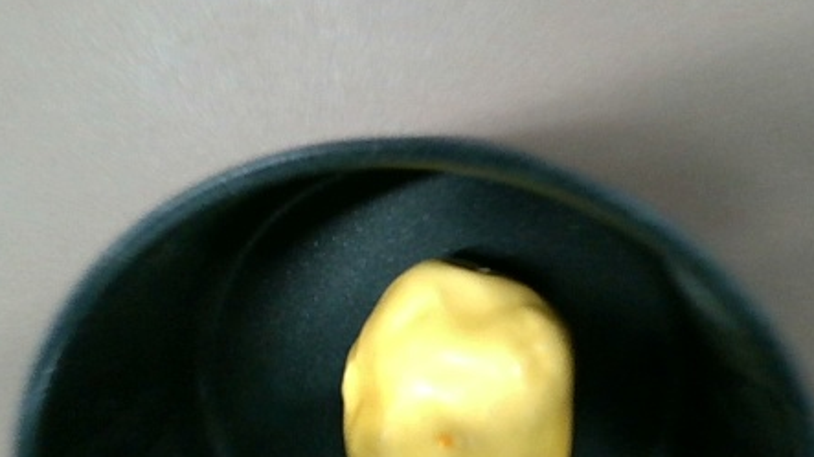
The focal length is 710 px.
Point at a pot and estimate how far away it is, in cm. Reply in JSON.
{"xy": [274, 362], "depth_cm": 22.8}
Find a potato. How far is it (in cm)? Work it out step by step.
Pixel: (458, 421)
Endpoints: (342, 423), (574, 423)
Size in pixels = 574 - 342 = 232 px
Real size ≈ 6.3 cm
Depth = focal length × real size / size in pixels = 710 × 6.3 / 232 = 19.3 cm
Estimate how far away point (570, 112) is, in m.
0.205
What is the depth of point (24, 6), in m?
0.218
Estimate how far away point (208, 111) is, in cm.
22.0
